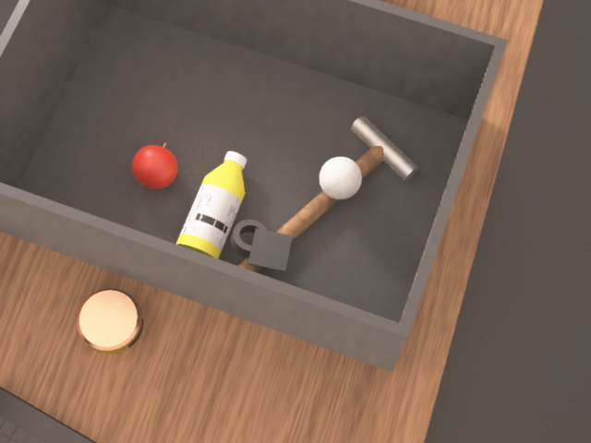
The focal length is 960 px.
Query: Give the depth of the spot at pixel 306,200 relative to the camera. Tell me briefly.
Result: Depth: 4.5 feet.
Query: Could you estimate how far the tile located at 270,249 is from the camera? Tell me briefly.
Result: 4.2 feet, roughly.
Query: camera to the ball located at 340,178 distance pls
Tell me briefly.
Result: 4.2 feet, roughly.
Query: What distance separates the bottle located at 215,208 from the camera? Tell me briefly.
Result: That's 4.3 feet.
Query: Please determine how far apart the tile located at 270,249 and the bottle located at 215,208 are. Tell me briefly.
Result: Best guess: 0.3 feet.
